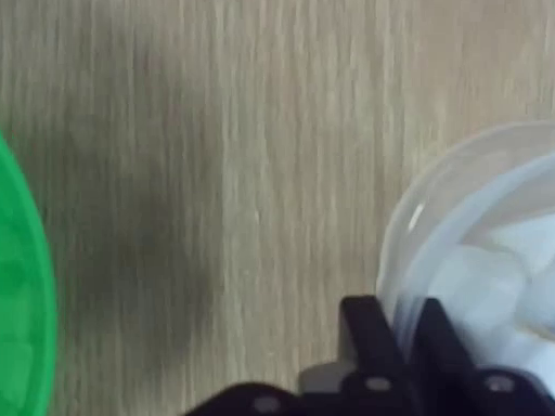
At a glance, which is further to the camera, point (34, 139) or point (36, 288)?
point (34, 139)

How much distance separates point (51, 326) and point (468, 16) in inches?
6.15

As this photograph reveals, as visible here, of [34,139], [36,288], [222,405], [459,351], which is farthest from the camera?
[34,139]

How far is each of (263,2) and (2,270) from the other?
0.109 metres

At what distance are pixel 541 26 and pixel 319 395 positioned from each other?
0.539 feet

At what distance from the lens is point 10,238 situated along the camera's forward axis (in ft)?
0.664

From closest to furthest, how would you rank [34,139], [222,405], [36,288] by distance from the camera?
[222,405] → [36,288] → [34,139]

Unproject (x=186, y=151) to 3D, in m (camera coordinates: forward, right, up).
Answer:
(0.241, -0.027, 0.017)

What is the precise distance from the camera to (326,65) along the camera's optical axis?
0.801 feet

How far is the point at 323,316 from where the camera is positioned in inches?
9.75

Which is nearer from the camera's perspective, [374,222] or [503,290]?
[503,290]

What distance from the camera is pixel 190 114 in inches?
9.47

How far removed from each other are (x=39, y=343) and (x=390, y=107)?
12.7cm

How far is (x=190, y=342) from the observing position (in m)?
0.244

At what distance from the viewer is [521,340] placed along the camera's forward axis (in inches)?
5.78

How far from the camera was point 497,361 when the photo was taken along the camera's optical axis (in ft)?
0.485

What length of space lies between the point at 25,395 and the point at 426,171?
13.0 centimetres

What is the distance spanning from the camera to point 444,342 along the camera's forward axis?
0.146 m

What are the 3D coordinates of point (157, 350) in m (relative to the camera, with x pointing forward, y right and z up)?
(0.243, -0.037, -0.044)

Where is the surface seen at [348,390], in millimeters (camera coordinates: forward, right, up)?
(126, 11, -29)

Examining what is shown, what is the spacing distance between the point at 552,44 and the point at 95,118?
14.1 cm

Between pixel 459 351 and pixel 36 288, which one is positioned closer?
pixel 459 351

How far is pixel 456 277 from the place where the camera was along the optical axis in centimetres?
15.7
